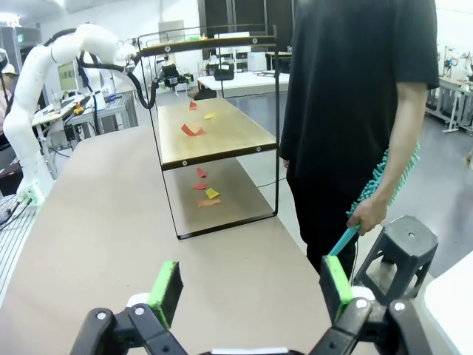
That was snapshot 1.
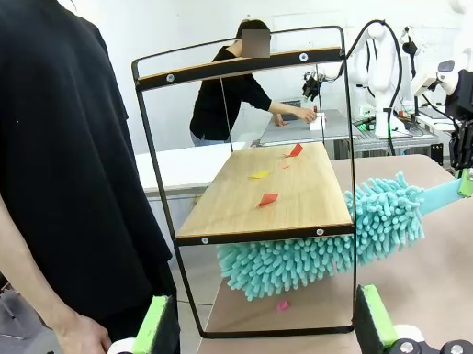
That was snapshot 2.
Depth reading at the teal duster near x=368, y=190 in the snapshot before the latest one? Seen from the camera, the teal duster near x=368, y=190 in the snapshot before the latest one lies at a depth of 0.622 m.
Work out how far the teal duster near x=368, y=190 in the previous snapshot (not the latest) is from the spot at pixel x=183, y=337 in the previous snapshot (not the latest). The straight-line distance between the teal duster near x=368, y=190 in the previous snapshot (not the latest) and the spot at pixel x=183, y=337 in the previous snapshot (not the latest) is 0.546 m.
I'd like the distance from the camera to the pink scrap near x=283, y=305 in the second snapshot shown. The pink scrap near x=283, y=305 in the second snapshot shown lies at roughly 0.453 m from the camera.
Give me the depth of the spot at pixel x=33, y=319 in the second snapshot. The camera is separated from the spot at pixel x=33, y=319 in the second snapshot by 1.704 m.
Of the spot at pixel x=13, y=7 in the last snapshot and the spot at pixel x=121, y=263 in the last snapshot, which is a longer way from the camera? Between the spot at pixel x=13, y=7 in the last snapshot and the spot at pixel x=121, y=263 in the last snapshot, the greater distance from the camera belongs to the spot at pixel x=121, y=263 in the last snapshot.
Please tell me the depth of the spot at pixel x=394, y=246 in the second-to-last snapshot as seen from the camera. Seen from the camera, the spot at pixel x=394, y=246 in the second-to-last snapshot lies at a depth of 0.969 m.
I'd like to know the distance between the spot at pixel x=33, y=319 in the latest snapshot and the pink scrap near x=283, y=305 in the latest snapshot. The pink scrap near x=283, y=305 in the latest snapshot lies at a distance from the spot at pixel x=33, y=319 in the latest snapshot of about 1.986 m.
